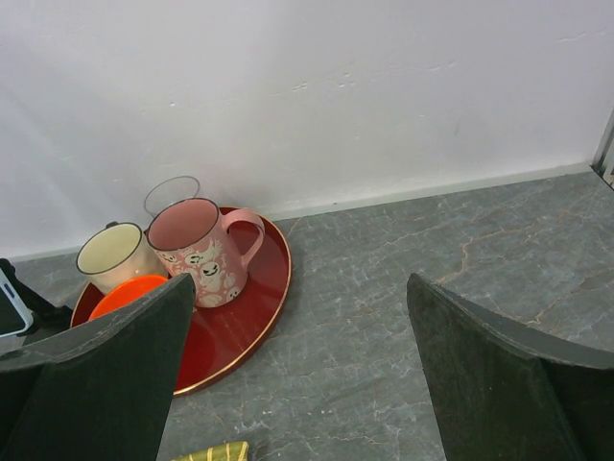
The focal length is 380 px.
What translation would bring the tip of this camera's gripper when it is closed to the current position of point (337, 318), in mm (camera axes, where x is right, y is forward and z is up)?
(39, 292, -81)

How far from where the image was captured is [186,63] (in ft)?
1.496

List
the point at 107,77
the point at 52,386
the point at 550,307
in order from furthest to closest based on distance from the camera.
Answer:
the point at 107,77 > the point at 550,307 > the point at 52,386

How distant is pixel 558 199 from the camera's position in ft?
1.628

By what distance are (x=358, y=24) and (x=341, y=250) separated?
0.909 ft

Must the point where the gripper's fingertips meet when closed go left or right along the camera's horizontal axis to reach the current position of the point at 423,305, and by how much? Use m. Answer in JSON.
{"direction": "right", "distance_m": 0.043}

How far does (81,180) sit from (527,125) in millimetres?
660

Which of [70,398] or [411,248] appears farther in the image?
[411,248]

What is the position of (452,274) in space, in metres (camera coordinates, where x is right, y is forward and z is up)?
(0.176, 0.449, -0.051)

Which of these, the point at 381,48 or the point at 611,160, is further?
the point at 611,160

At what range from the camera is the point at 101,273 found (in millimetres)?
448

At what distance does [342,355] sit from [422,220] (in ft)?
0.735

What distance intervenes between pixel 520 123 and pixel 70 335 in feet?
1.897

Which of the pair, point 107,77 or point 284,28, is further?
point 107,77

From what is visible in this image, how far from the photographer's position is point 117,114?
0.501 meters

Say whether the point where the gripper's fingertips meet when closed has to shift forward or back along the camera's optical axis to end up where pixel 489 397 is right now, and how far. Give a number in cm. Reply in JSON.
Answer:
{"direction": "back", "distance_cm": 6.5}

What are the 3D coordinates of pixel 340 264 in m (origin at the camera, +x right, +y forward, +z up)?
(0.046, 0.496, -0.044)

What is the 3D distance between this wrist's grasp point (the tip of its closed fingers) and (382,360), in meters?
0.282

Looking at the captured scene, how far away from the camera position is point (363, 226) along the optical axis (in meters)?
0.537

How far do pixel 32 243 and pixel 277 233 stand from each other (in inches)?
18.80

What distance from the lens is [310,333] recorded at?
17.07 inches

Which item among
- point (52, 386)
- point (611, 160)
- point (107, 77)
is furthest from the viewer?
point (611, 160)

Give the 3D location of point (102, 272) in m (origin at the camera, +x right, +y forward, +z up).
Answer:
(-0.245, 0.449, -0.049)

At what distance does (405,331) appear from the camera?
41.0 centimetres

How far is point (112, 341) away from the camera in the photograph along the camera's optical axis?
3.39 inches

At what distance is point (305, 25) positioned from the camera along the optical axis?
1.402 ft

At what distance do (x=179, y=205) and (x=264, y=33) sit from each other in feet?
0.739
